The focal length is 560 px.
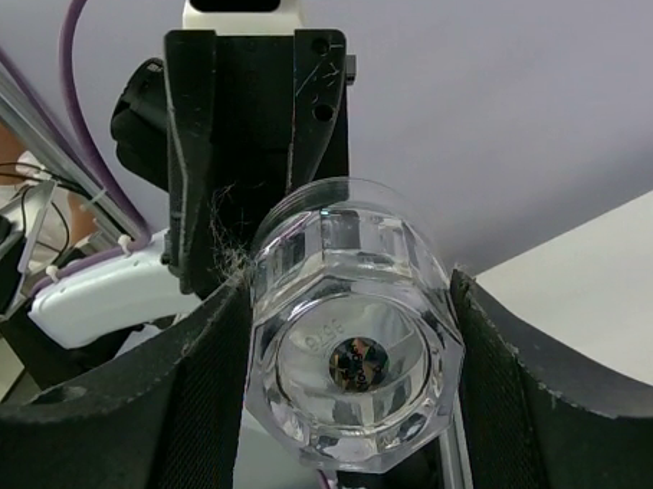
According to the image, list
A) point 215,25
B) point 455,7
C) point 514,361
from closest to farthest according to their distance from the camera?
point 514,361, point 215,25, point 455,7

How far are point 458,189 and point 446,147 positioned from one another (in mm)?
63

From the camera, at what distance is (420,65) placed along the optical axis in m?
0.633

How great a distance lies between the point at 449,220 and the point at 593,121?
219mm

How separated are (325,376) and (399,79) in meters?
0.567

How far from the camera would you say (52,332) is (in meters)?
0.490

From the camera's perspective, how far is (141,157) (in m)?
0.335

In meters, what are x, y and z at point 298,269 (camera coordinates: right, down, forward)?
(-0.006, 0.006, 0.131)

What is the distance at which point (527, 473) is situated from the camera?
0.274 ft

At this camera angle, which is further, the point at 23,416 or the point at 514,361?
the point at 514,361

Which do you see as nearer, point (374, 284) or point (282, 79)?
point (374, 284)

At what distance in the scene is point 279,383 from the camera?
13.1 centimetres

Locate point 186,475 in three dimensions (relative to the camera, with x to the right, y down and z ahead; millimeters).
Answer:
(-22, 36, 92)

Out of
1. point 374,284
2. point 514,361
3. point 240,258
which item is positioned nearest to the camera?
point 514,361

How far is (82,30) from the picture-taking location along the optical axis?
0.631m

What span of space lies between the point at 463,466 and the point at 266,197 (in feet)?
1.342

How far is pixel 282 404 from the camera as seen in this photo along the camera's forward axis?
0.132m

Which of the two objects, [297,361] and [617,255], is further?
[617,255]

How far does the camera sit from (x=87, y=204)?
73.3 cm

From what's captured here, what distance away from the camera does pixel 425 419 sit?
131 millimetres

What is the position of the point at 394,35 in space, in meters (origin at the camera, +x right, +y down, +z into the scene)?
(0.077, -0.236, 0.616)

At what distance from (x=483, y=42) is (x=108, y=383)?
0.620m

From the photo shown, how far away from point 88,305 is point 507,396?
437 millimetres
